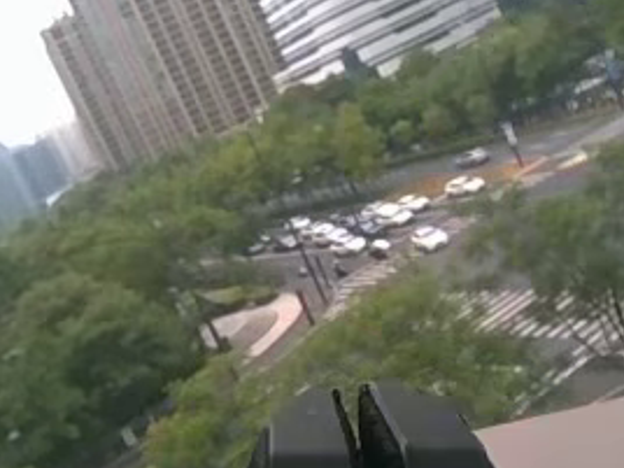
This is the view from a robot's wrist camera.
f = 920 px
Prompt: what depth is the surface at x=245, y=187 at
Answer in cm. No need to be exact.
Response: 101 centimeters.

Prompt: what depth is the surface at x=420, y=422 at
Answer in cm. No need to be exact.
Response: 8 centimeters.

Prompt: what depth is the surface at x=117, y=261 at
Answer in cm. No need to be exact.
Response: 108 centimeters.

